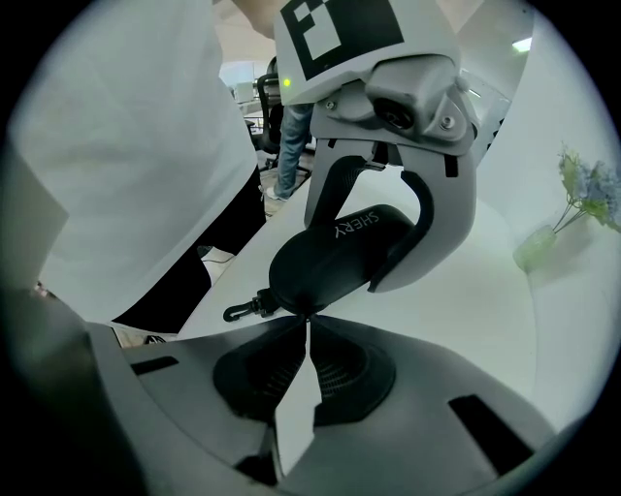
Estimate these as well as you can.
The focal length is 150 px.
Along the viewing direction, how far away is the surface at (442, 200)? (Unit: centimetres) Maybe 6.9 cm.
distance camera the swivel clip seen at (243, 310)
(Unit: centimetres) Roughly 13.4 cm from the viewpoint.
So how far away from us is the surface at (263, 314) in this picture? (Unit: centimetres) It's 13.0 cm away.
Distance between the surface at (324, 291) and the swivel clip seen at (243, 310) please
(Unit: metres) Straight line: 0.089 m.
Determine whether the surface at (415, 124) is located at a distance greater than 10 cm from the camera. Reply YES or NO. NO
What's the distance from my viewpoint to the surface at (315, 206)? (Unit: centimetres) I'd estimate 13.6 cm.
